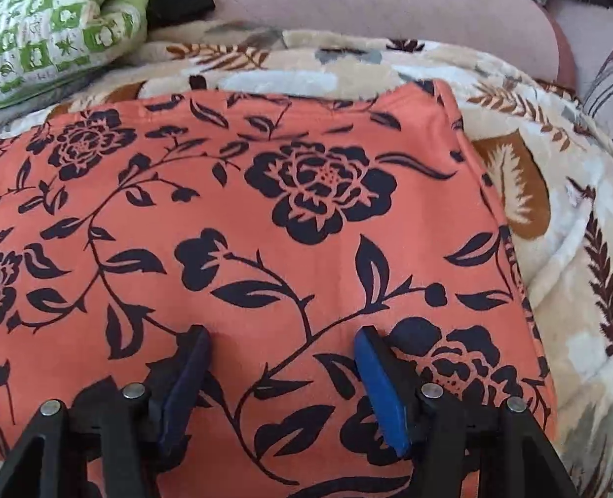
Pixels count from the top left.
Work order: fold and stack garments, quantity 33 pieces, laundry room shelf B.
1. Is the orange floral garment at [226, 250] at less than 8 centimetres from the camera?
no
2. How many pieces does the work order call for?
33 pieces
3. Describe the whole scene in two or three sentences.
A coral-coloured cloth with a dark floral and leaf pattern lies on a cream blanket printed with brown leaves. Two black gripper fingers with blue on one inner side reach in from the bottom of the view. A green and white patterned fabric item sits at the upper left, with pinkish upholstery behind.
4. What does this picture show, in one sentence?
A robot gripper is positioned over a coral fabric item with dark flowers, lying on a leaf-patterned blanket.
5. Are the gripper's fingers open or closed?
Open
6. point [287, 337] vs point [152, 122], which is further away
point [152, 122]
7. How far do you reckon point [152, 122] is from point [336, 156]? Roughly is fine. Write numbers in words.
fourteen centimetres
